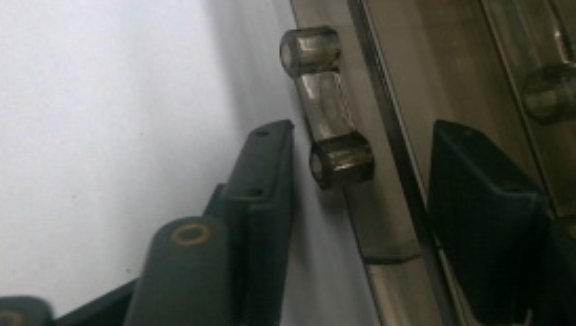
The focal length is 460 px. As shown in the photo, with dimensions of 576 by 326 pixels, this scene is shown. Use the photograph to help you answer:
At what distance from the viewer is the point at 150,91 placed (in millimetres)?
107

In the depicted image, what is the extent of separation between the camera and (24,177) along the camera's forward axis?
0.315ft

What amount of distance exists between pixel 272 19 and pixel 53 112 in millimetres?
56

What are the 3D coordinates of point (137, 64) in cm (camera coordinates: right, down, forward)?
(-3.5, -2.3, 10.7)

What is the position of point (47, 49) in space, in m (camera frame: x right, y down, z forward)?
(-0.053, -0.025, 0.102)

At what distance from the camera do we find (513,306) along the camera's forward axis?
0.07 meters

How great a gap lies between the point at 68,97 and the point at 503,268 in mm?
92

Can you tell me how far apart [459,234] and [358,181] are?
0.087ft

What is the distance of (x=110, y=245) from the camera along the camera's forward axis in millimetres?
99

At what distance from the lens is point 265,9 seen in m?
0.12

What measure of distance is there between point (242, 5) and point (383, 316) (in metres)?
0.08

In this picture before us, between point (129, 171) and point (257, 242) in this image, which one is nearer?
point (257, 242)

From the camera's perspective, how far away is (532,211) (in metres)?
0.06

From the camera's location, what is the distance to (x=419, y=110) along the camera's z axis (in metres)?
0.11

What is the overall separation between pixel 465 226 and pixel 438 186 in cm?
1.2

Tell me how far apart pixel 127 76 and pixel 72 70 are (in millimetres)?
11

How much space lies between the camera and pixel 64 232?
3.80 inches

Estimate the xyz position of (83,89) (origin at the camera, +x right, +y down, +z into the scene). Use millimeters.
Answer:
(-45, -16, 102)

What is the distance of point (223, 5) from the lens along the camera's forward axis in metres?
0.12

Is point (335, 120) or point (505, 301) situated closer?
point (505, 301)

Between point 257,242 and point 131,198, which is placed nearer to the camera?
point 257,242
